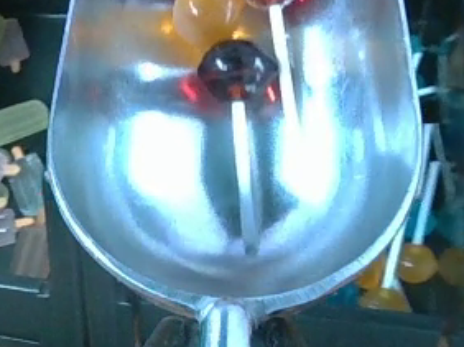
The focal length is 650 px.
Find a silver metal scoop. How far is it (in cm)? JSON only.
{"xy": [142, 155], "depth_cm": 11.6}
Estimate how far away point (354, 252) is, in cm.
9.4
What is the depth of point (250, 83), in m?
0.123
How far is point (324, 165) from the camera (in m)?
0.115
